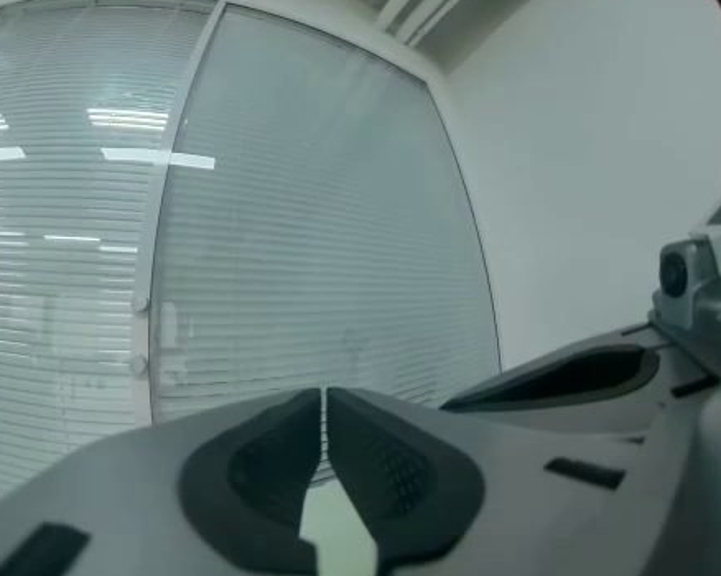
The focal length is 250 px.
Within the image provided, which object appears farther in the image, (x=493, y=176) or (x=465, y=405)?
(x=493, y=176)

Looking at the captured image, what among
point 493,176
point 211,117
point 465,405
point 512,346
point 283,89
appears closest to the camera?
point 465,405

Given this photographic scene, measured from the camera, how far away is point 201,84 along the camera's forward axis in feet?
1.423

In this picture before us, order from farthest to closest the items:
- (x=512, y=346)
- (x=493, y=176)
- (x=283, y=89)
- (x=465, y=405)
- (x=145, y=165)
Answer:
(x=493, y=176), (x=512, y=346), (x=283, y=89), (x=145, y=165), (x=465, y=405)

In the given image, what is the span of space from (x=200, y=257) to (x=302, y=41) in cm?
89.4

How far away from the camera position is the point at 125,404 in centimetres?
28.8

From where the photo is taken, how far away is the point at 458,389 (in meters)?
0.706

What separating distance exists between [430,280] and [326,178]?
402 millimetres

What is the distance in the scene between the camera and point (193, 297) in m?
0.383

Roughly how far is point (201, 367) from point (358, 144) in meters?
0.700

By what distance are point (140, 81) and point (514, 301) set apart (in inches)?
52.03

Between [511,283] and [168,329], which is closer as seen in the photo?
[168,329]

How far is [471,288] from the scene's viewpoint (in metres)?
0.819

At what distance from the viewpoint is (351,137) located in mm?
658

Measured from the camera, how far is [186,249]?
15.20 inches

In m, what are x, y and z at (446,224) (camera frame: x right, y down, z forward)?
(0.293, -0.209, 0.810)

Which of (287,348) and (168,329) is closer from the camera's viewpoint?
(168,329)

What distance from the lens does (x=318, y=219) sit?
21.65 inches

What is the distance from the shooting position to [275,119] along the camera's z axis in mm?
534

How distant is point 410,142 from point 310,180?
0.476 m

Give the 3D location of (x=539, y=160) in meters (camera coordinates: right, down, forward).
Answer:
(0.718, -0.479, 0.818)

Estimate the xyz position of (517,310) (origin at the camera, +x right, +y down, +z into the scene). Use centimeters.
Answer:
(56.6, 8.5, 84.2)

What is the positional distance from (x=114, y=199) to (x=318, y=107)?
593 mm
